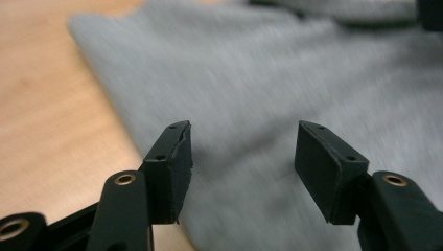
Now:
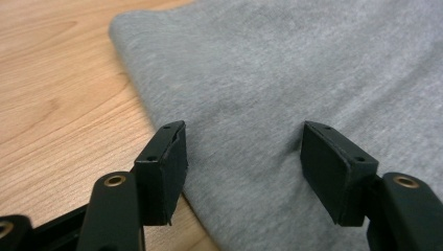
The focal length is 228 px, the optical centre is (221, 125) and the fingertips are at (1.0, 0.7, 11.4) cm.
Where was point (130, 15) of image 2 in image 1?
[84, 19]
